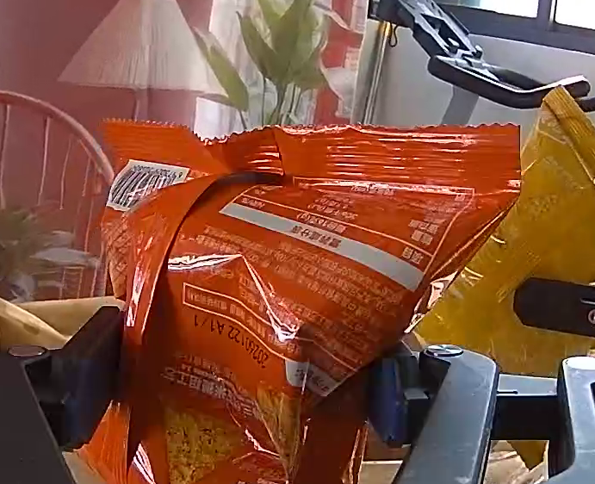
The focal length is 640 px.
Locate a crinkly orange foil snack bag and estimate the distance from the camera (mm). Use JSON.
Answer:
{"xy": [288, 276], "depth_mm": 120}

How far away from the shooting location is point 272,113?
0.984 metres

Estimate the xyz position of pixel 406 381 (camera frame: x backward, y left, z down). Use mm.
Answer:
(-106, -18, 24)

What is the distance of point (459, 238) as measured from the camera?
0.118 metres

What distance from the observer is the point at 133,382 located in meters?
0.130

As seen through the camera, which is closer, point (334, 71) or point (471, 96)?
point (334, 71)

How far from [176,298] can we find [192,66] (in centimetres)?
74.5

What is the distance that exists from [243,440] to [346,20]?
3.357 ft

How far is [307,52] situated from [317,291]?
941 millimetres

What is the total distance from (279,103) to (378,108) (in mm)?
792

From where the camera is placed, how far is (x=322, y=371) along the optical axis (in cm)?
11.4

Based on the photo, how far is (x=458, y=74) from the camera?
1.074 m

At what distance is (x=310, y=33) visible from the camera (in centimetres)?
99.2

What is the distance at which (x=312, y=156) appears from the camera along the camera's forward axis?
0.462 ft

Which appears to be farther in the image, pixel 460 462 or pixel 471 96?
pixel 471 96

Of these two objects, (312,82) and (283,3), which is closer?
(283,3)

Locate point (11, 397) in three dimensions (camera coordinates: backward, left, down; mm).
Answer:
(-84, 40, 23)

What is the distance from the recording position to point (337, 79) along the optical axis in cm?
108.9
